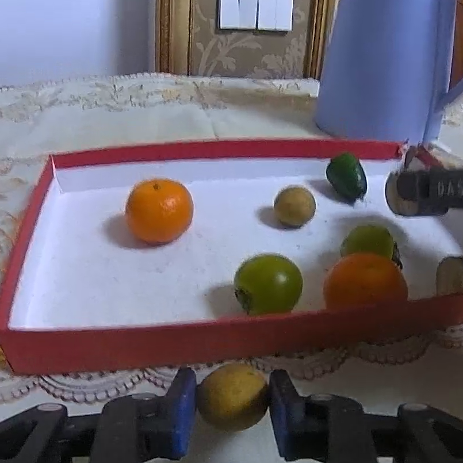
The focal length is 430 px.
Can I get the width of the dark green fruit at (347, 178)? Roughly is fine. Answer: ~0.03 meters
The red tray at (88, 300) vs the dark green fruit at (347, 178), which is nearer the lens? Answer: The red tray
